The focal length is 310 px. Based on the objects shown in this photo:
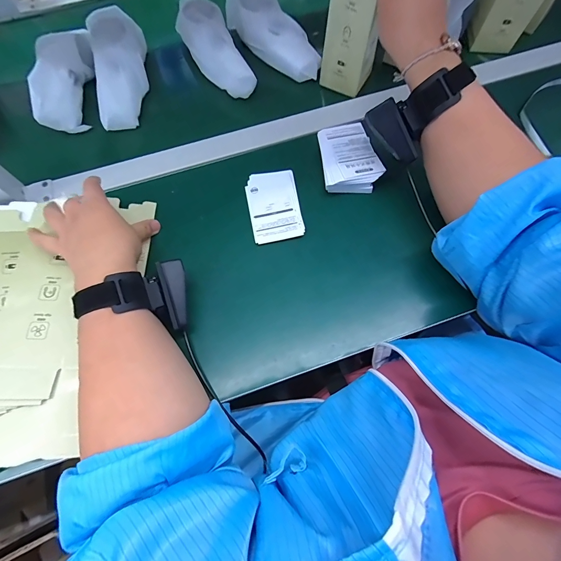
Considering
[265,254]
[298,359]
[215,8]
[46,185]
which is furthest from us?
[215,8]

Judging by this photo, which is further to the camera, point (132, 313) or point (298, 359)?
point (298, 359)

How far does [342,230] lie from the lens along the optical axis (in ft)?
1.248

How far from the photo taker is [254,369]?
1.072ft

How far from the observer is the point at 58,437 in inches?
11.31

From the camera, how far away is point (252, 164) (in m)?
0.418

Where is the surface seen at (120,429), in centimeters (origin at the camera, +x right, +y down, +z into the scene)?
(-12.1, 11.3, 23.7)

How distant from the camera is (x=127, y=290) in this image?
0.273 meters

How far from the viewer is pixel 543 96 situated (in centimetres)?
44.9

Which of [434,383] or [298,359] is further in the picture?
[298,359]

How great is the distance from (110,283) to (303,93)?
410mm

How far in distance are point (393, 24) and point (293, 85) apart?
21.1 centimetres

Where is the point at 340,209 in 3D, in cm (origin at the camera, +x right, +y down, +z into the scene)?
(7.4, -8.9, 39.0)

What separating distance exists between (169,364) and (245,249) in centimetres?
15.7

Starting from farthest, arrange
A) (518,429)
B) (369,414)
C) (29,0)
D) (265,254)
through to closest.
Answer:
(29,0), (265,254), (369,414), (518,429)

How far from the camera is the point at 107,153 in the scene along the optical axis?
1.582 feet

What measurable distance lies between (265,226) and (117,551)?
309 mm

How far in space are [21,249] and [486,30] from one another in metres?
0.705

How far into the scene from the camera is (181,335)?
322 mm

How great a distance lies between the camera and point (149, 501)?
20.9cm

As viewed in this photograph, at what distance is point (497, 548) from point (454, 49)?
39.6 cm

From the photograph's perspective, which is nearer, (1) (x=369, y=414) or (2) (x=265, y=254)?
(1) (x=369, y=414)

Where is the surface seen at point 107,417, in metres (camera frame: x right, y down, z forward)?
(-0.133, 0.105, 0.240)
